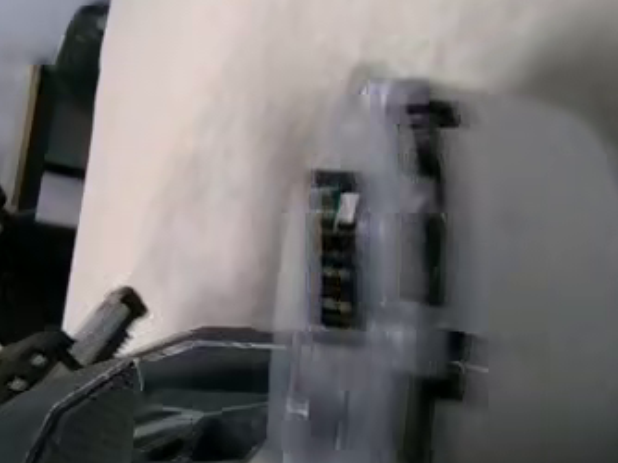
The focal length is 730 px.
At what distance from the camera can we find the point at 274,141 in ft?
0.823

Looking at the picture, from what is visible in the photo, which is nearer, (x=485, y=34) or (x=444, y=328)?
(x=444, y=328)

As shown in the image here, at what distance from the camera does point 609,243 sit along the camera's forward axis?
0.279 feet

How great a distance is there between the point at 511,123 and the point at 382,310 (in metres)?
0.031

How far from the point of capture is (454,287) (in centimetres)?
7.8

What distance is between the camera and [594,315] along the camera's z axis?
0.267 ft

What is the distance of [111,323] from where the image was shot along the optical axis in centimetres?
21.9

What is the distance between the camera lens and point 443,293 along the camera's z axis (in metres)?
0.077

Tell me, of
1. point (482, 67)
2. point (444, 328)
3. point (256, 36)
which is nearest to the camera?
point (444, 328)

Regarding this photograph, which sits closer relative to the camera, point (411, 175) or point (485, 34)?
point (411, 175)

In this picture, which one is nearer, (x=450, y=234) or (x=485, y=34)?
(x=450, y=234)

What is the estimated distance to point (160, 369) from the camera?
0.168 meters

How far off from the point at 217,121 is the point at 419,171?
0.755 feet

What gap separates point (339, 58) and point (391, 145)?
0.441ft

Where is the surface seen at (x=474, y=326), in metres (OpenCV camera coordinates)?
(0.017, 0.010, 0.077)

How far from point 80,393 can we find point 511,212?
53 mm

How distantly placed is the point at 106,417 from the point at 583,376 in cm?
5.5

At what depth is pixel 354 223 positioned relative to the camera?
9.6cm

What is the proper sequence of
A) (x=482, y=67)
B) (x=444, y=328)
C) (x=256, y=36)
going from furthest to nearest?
1. (x=256, y=36)
2. (x=482, y=67)
3. (x=444, y=328)

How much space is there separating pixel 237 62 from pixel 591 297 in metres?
0.232

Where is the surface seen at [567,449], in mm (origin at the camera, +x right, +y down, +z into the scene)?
(28, 24, 79)

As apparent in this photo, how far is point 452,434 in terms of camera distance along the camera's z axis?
7.6cm

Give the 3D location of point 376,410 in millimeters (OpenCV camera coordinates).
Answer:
(7, 19, 79)
